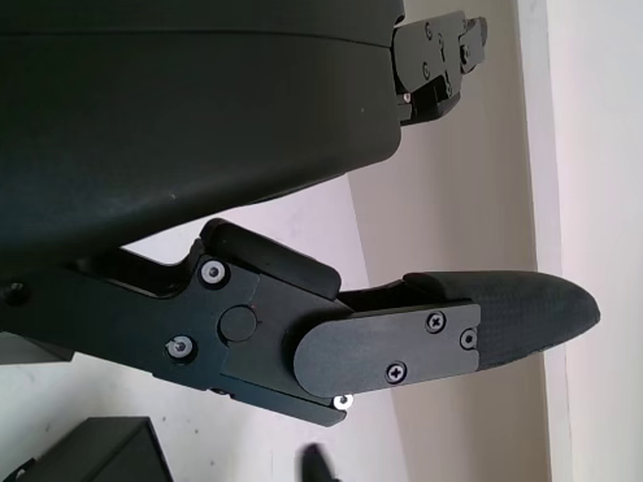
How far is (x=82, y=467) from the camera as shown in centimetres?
19.5

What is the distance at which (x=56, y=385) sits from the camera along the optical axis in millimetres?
223

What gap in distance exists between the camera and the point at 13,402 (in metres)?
0.203

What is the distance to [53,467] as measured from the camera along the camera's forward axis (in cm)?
19.7

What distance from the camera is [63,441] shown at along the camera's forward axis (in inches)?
8.50

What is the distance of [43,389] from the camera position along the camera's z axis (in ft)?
0.711

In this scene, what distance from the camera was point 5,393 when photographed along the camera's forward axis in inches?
7.92

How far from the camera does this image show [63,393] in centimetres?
22.5

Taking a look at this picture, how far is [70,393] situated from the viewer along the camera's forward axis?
0.229 m
